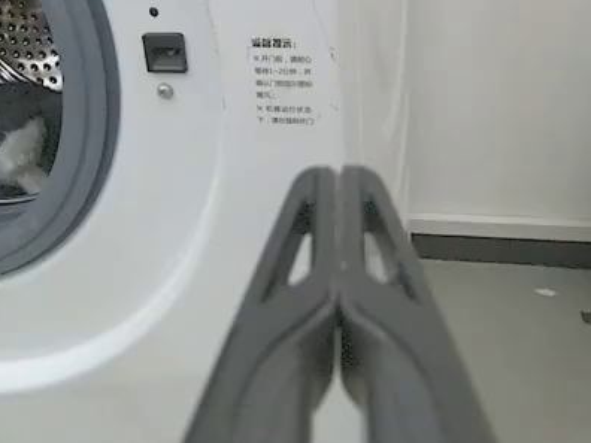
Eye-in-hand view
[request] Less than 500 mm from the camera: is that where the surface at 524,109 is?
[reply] Nope
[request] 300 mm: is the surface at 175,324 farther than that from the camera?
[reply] Yep
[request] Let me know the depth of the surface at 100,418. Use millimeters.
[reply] 531 mm
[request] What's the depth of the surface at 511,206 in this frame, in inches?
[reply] 38.2 in
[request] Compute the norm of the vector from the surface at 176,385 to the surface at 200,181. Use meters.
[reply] 0.147 m
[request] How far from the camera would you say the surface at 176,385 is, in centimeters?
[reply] 49.5 cm
